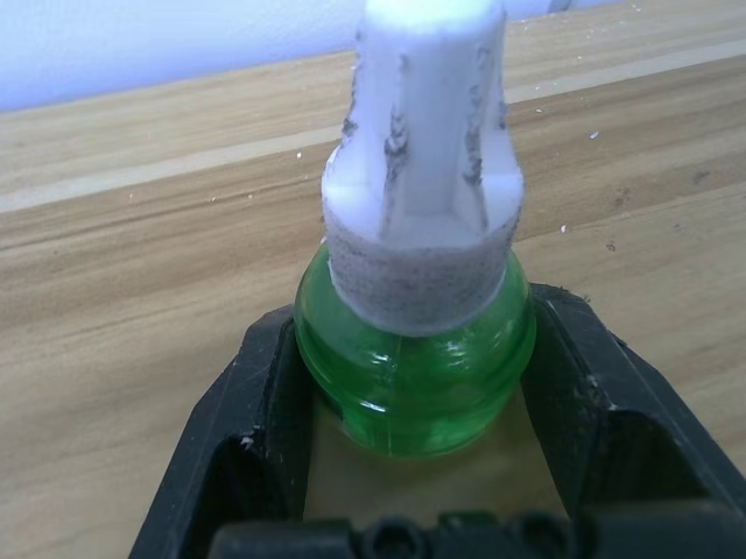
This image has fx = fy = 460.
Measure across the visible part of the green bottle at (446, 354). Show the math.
Actual size ≈ 3.8 cm
Edge pixels: (299, 347), (528, 358)
Size in pixels = √((528 - 299)² + (358 - 347)²) = 229 px
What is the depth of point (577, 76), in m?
0.17
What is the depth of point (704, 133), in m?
0.15
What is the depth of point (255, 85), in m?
0.18
